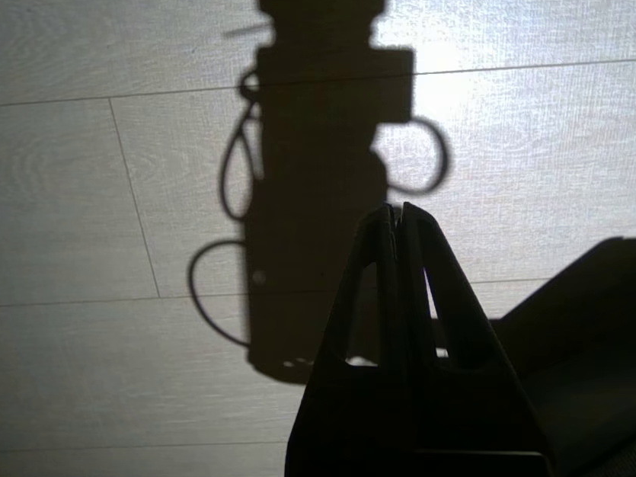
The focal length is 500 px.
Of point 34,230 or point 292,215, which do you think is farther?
point 34,230

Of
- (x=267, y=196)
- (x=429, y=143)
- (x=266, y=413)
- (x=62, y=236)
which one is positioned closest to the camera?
(x=429, y=143)

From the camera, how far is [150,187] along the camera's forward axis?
471 mm

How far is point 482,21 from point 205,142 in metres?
0.255

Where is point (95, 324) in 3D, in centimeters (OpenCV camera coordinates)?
(-23.4, 9.2, 53.9)

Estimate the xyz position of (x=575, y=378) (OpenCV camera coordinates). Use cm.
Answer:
(25.1, 13.6, 46.4)

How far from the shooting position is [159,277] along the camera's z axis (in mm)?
508

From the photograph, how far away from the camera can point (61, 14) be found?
418 millimetres

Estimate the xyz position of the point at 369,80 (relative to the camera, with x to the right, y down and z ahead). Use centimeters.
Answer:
(4.3, -13.3, 41.5)

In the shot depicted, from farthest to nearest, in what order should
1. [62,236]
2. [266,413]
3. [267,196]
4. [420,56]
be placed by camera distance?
1. [266,413]
2. [62,236]
3. [267,196]
4. [420,56]

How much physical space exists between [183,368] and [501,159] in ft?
1.295

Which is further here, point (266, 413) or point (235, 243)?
point (266, 413)

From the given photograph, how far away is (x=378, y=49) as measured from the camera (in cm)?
40.4

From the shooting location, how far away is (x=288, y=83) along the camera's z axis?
16.61 inches

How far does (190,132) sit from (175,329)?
211 mm

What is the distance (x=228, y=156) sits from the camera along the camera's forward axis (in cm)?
45.1

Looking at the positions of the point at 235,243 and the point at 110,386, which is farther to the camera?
the point at 110,386

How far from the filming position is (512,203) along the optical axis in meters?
0.444

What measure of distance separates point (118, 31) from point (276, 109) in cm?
14.2

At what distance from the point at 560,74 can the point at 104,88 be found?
1.266 feet

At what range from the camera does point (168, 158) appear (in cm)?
45.8

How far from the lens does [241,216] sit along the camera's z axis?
1.553 ft

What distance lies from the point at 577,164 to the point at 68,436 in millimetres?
637
